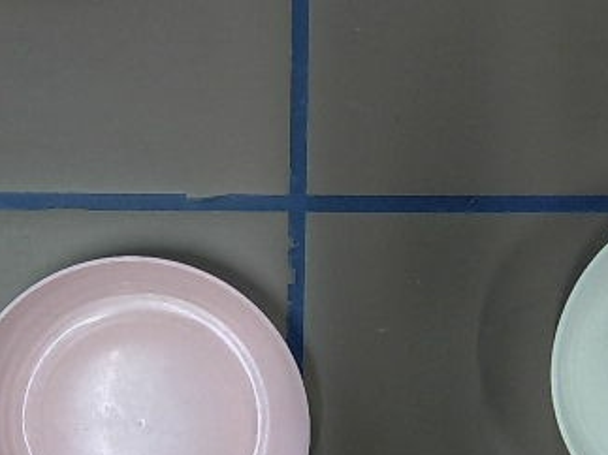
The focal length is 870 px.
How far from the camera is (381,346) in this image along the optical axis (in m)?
0.520

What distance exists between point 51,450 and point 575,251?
13.17 inches

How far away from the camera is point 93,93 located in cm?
51.1

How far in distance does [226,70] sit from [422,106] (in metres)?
0.115

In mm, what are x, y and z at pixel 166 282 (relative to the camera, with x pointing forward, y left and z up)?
(508, 80, -32)

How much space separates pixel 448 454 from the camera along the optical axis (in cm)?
52.2

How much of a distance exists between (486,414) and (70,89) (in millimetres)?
312

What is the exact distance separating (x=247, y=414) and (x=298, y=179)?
0.471 feet

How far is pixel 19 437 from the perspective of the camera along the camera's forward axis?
0.508m

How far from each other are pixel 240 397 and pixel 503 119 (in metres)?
0.225

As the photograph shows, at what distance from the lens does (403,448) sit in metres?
0.522

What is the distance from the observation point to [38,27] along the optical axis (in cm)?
50.9

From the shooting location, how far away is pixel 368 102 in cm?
51.7

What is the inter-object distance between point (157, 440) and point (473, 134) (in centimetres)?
26.1

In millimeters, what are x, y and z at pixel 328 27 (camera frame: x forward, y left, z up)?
(516, -14, 114)

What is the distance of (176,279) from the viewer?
1.659ft

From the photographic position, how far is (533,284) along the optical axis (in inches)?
20.57

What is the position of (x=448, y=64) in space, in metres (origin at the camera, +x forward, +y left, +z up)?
(0.519, -0.083, 0.093)
